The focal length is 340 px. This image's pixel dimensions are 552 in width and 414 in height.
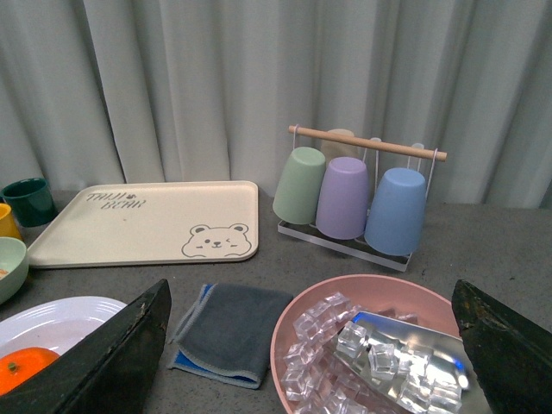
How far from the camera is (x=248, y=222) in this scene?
0.651m

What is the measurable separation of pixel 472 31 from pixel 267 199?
1.608 ft

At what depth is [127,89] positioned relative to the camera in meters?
0.628

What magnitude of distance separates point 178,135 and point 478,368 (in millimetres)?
678

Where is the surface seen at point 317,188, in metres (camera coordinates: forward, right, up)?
(0.525, 0.063, 0.035)

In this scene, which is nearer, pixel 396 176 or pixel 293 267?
pixel 396 176

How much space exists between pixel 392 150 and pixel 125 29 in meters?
0.491

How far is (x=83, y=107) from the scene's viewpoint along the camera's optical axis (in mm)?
659

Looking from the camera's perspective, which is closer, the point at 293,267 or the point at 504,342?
the point at 504,342

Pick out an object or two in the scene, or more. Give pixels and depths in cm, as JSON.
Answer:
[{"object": "cup rack", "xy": [379, 146], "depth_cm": 53.2}, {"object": "orange", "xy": [22, 366], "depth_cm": 32.9}, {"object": "plate", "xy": [59, 314], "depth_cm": 42.5}]

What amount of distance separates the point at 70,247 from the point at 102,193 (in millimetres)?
191

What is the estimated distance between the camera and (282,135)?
67.2 centimetres

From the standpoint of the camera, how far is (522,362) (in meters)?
0.075

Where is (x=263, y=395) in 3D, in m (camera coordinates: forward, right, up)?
(0.365, -0.014, -0.197)

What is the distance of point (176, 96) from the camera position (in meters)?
0.637

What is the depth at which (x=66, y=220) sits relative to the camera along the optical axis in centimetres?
65.7

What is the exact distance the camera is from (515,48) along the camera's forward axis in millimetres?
579

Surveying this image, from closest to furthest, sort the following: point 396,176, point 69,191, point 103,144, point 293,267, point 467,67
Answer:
point 396,176, point 293,267, point 467,67, point 103,144, point 69,191
